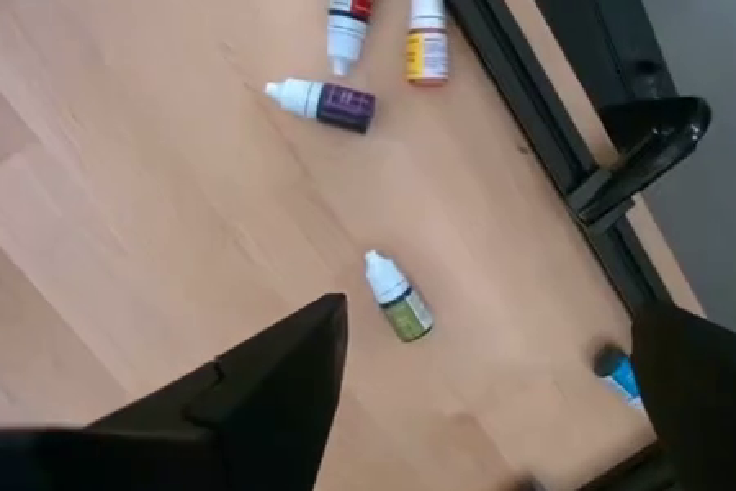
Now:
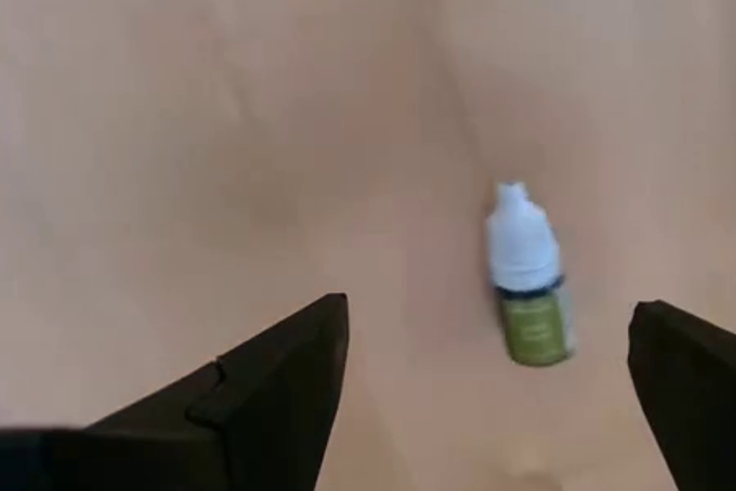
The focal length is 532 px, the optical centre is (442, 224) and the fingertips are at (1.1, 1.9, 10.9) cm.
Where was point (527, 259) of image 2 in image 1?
[384, 284]
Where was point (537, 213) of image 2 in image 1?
[385, 261]
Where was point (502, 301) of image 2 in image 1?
[383, 310]
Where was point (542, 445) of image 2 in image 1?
[451, 393]
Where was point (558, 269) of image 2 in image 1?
[406, 285]
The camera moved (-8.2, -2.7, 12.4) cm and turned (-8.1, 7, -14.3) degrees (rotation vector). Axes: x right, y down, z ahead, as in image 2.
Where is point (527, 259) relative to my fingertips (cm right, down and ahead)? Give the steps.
In image 1: (384, 284)
Lens distortion: small
Corrected for the turn = (384, 284) rotated by (8.1, -7, 14.3) degrees = (314, 185)
Parallax in x = 314 - 527 = -213 px
Pixels from centre = 314 - 442 = -128 px
Depth = (focal length * move right - pixels from centre * move ahead) / parallax = (532 * (-8.2) - (-128) * 12.4) / (-213) = (-4362.4 - (-1587.2)) / (-213) = -2775.2 / (-213) = 13.0 cm
Right of the camera = (x - centre x) * depth / focal length = (527 - 442) * 13.0 / 532 = 2.1 cm
Down from the camera = (y - centre y) * depth / focal length = (259 - 224) * 13.0 / 532 = 0.9 cm
Offset = (right, down, depth) - fingertips = (2.1, 0.9, 13.0) - (1.1, 1.9, 10.9) = (1.0, -1.0, 2.1) cm
If I closed now, would that point be between the fingertips? no
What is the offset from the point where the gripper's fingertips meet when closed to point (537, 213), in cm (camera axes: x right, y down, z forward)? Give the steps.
In image 1: (385, 261)
Lens distortion: small
Corrected for the turn = (385, 261) rotated by (8.1, -7, 14.3) degrees = (320, 162)
Parallax in x = 320 - 537 = -217 px
Pixels from centre = 320 - 442 = -122 px
Depth = (focal length * move right - pixels from centre * move ahead) / parallax = (532 * (-8.2) - (-122) * 12.4) / (-217) = (-4362.4 - (-1512.8)) / (-217) = -2849.6 / (-217) = 13.1 cm
Right of the camera = (x - centre x) * depth / focal length = (537 - 442) * 13.1 / 532 = 2.3 cm
Down from the camera = (y - centre y) * depth / focal length = (213 - 224) * 13.1 / 532 = -0.3 cm
Offset = (right, down, depth) - fingertips = (2.3, -0.3, 13.1) - (1.1, 1.9, 10.9) = (1.2, -2.2, 2.2) cm
If I closed now, would that point be between the fingertips? no
